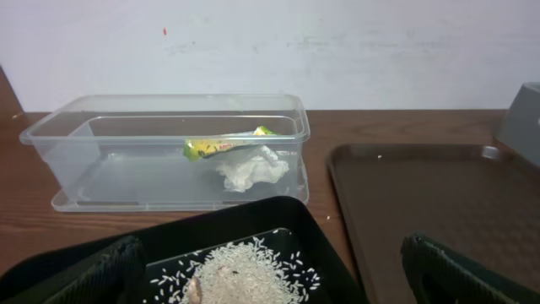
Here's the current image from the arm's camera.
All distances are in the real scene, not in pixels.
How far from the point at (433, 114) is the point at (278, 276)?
51.4 cm
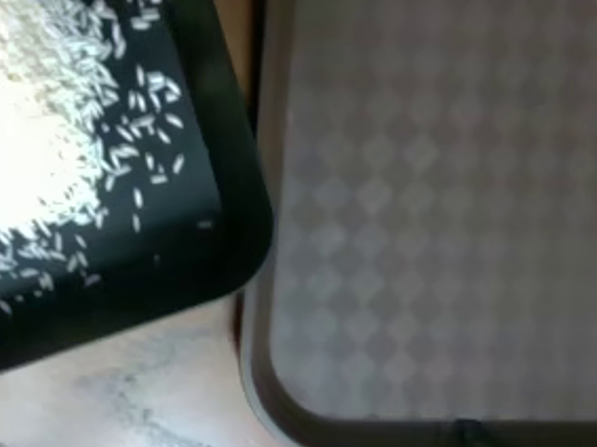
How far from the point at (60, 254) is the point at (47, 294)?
1.6 cm
